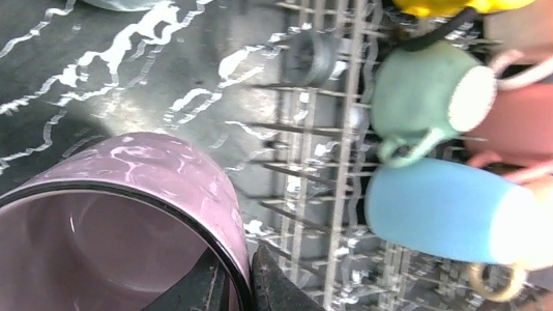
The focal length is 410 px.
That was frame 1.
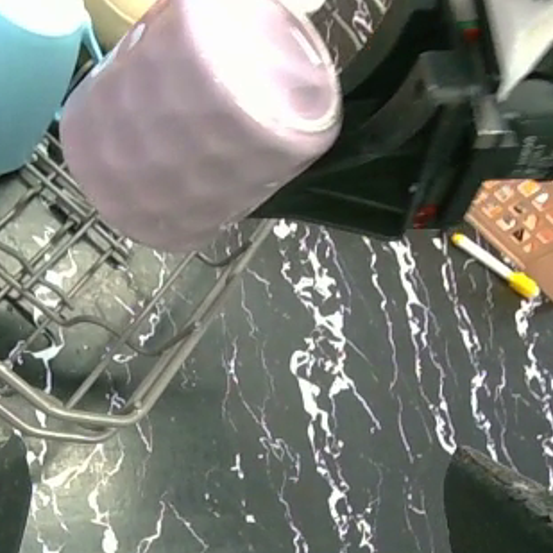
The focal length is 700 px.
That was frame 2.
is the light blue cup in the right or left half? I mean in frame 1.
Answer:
Right
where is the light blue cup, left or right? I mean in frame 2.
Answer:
Left
